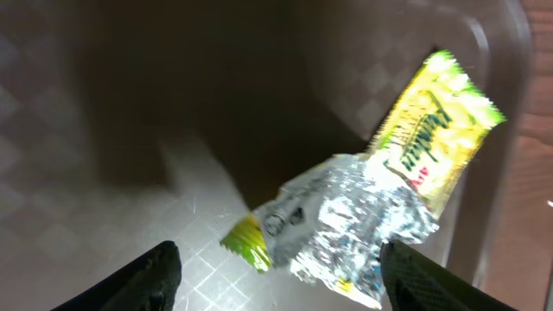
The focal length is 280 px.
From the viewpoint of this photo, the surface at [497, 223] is 7.7 in away.
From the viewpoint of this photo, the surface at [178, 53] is 4.3 in away.
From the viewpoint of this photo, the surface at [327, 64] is 5.1 in away.
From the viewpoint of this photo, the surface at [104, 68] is 4.0 in away.
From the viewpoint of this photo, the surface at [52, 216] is 4.2 in away.
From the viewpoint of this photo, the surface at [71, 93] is 4.0 in away.
